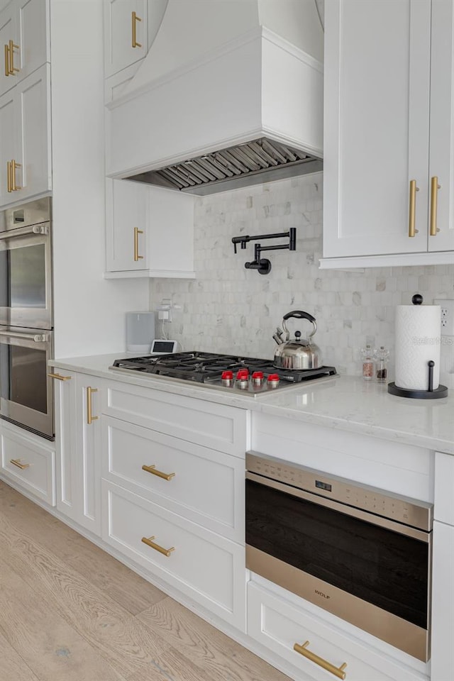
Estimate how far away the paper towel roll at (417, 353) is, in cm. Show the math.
Endpoints: (419, 304), (417, 391)
Physical span ≈ 28.5 cm
Span in pixels = √((419 − 417)² + (391 − 304)²) = 87 px
Focal length ≈ 520 px
Depth = focal length × physical span ÷ span in pixels = 520 × 28.5 ÷ 87 = 170.3 cm
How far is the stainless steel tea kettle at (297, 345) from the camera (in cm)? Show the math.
Endpoints: (297, 310), (297, 371)
Physical span ≈ 24.6 cm
Span in pixels = 371 − 310 = 61 px
Depth = focal length × physical span ÷ span in pixels = 520 × 24.6 ÷ 61 = 209.7 cm
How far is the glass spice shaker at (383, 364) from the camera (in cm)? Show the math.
Endpoints: (382, 346), (382, 382)
Physical span ≈ 14.1 cm
Span in pixels = 382 − 346 = 36 px
Depth = focal length × physical span ÷ span in pixels = 520 × 14.1 ÷ 36 = 203.7 cm
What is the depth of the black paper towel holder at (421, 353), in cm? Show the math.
Endpoints: (418, 294), (418, 399)
Physical span ≈ 34.4 cm
Span in pixels = 399 − 294 = 105 px
Depth = focal length × physical span ÷ span in pixels = 520 × 34.4 ÷ 105 = 170.4 cm
